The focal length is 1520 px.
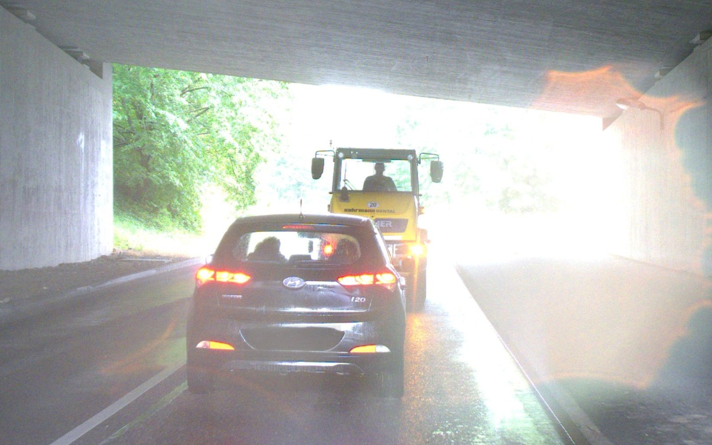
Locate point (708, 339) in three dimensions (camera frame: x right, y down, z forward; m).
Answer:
(3.84, 1.26, 16.63)

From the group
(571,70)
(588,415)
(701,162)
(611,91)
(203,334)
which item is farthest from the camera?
(611,91)

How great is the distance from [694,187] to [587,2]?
637 cm

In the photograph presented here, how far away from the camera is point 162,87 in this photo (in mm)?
45103

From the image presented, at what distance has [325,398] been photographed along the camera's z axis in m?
11.3

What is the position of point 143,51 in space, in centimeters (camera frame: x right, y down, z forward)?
(-525, -418, 3759)

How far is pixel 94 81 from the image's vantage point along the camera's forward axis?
3655 cm

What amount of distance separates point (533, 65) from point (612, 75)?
8.26 ft

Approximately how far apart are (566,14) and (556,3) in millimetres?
1091

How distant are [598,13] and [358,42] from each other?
663cm

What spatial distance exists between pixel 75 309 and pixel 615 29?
15.5 m

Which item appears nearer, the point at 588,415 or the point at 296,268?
the point at 588,415

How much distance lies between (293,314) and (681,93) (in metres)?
26.2

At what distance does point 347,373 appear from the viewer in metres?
11.2

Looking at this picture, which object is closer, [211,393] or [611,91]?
[211,393]

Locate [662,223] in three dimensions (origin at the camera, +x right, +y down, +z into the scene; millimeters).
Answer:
(7762, 26, 38649)

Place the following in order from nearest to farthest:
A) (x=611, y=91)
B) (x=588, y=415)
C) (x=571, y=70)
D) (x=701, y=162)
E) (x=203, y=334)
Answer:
(x=588, y=415) → (x=203, y=334) → (x=701, y=162) → (x=571, y=70) → (x=611, y=91)

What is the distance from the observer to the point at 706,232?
32857mm

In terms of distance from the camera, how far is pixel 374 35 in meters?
34.3

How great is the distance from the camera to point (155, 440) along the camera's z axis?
991 cm

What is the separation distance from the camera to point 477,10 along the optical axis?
31.0 metres

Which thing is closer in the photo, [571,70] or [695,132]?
[695,132]

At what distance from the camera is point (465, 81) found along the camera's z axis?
41.3m
